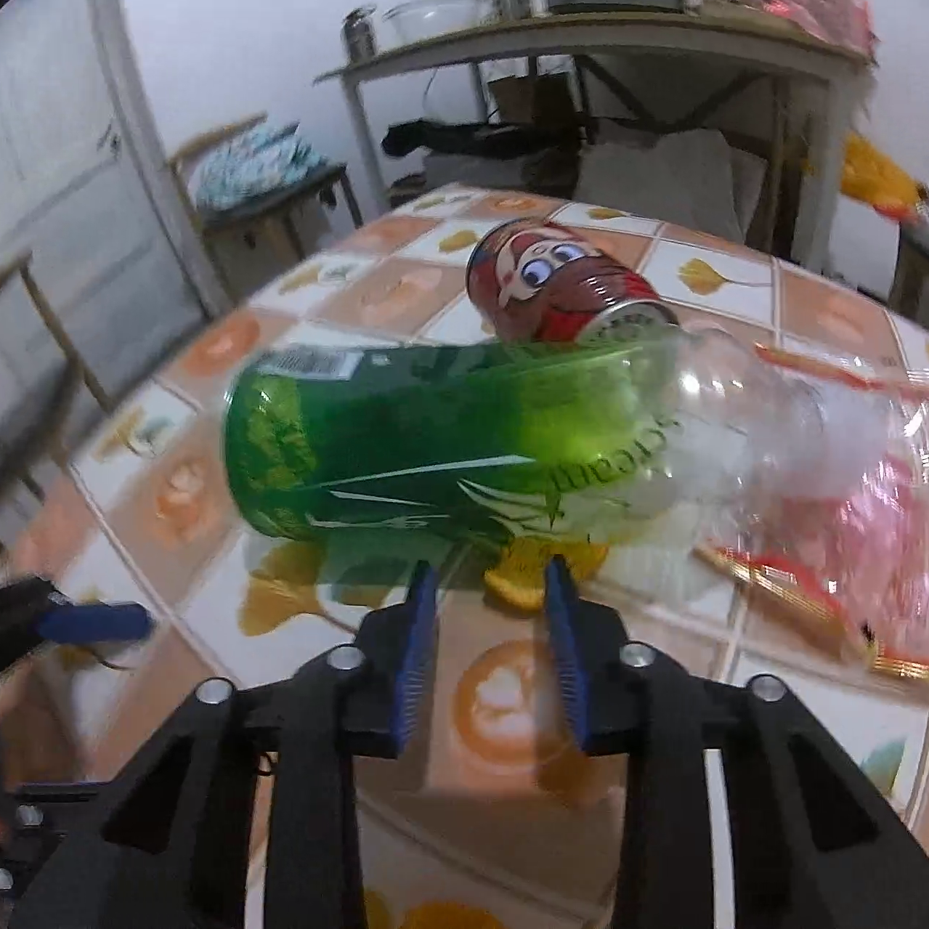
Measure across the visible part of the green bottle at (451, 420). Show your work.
True size ≈ 5.7 cm
Endpoints: (448, 346), (456, 536)
Size in pixels = √((456 - 448)² + (536 - 346)²) = 190 px
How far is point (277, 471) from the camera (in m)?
0.122
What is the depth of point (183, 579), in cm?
16.4
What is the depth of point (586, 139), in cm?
105.5
